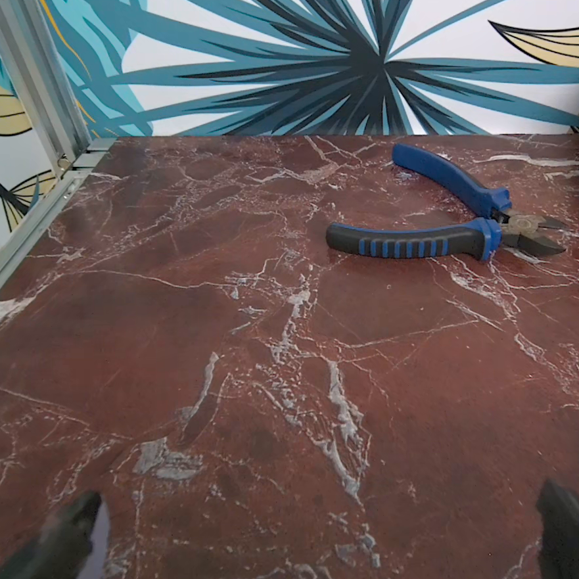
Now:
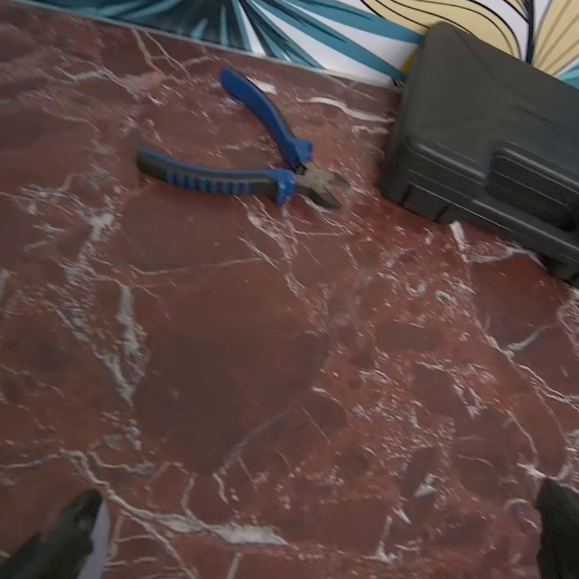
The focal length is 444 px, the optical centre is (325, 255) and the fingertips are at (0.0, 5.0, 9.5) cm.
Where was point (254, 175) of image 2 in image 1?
[453, 230]
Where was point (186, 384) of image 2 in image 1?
[423, 477]
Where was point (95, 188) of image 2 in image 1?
[290, 269]
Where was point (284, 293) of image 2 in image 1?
[519, 358]
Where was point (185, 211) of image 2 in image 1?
[382, 280]
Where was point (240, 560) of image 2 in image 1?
out of view
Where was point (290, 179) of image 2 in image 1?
[495, 228]
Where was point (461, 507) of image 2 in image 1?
out of view
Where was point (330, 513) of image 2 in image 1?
out of view
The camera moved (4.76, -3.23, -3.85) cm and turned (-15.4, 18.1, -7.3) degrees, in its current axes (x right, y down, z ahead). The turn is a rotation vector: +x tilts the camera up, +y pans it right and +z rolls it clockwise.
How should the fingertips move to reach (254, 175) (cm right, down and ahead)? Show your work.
In image 1: (453, 230)
Lens distortion: small
Without the rotation = (453, 230) rotated by (15.4, -18.1, 7.3) degrees = (321, 116)
Disparity in x = 321 − 254 = 67 px
Pixels from centre = 321 − 325 = -4 px
Depth = (focal length × move right − pixels from centre × move ahead) ÷ disparity = (444 × 4.76 − (-4) × (-3.85)) ÷ 67 = (2113.44 − 15.4) ÷ 67 = 2098.04 ÷ 67 = 31.3 cm
Right of the camera ≈ -5.0 cm
Down from the camera ≈ -5.3 cm
From the fingertips = (right, down, depth) − fingertips = (-5.0, -5.3, 31.3) − (0.0, 5.0, 9.5) = (-5.0, -10.3, 21.8) cm
Between the fingers? no
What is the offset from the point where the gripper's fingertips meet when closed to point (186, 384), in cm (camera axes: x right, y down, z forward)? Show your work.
In image 1: (423, 477)
Lens distortion: small
Without the rotation = (423, 477) rotated by (15.4, -18.1, 7.3) degrees = (259, 342)
Disparity in x = 259 − 186 = 73 px
Pixels from centre = 259 − 325 = -66 px
Depth = (focal length × move right − pixels from centre × move ahead) ÷ disparity = (444 × 4.76 − (-66) × (-3.85)) ÷ 73 = (2113.44 − 254.1) ÷ 73 = 1859.34 ÷ 73 = 25.5 cm
Right of the camera ≈ -8.0 cm
Down from the camera ≈ 6.9 cm
From the fingertips = (right, down, depth) − fingertips = (-8.0, 6.9, 25.5) − (0.0, 5.0, 9.5) = (-8.0, 1.9, 16.0) cm
Between the fingers? no
